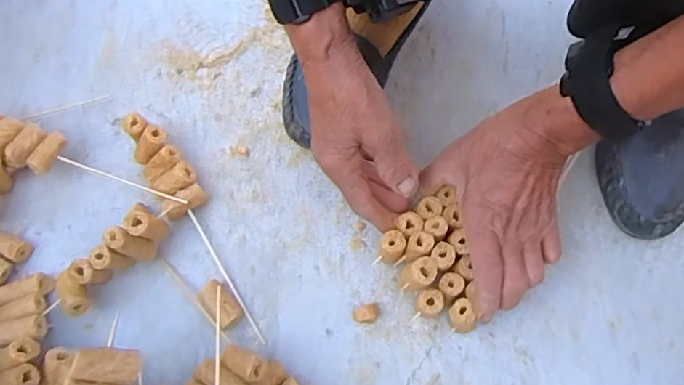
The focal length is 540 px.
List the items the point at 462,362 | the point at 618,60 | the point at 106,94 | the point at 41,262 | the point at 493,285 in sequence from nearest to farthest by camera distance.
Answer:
the point at 618,60 → the point at 493,285 → the point at 462,362 → the point at 41,262 → the point at 106,94

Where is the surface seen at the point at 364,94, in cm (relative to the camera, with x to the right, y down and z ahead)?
(1.5, -6.6, 36.1)

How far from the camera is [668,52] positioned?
0.296 m

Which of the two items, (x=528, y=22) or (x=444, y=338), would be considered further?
(x=528, y=22)

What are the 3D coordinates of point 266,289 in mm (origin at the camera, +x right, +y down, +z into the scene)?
(-62, 80, 450)

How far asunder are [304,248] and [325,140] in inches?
4.63

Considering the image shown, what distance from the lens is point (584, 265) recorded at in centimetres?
43.7

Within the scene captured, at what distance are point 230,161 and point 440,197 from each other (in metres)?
0.191

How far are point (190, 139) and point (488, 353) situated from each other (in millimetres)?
316

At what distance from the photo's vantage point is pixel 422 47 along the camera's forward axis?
51.6cm

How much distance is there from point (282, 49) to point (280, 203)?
15.4 cm

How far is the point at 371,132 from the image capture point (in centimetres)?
36.4

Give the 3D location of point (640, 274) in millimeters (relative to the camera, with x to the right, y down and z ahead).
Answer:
(239, 65, 431)

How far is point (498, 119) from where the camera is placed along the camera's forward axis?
1.246ft

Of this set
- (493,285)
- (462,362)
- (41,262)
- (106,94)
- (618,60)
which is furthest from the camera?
(106,94)

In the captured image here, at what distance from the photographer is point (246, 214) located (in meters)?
0.472

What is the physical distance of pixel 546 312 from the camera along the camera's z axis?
16.90 inches

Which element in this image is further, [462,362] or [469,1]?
[469,1]

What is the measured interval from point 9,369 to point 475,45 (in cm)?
47.0

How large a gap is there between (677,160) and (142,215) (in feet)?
1.377

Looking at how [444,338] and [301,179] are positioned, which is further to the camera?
[301,179]

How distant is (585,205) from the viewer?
0.453 m

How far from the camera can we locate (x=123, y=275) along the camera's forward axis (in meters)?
0.457
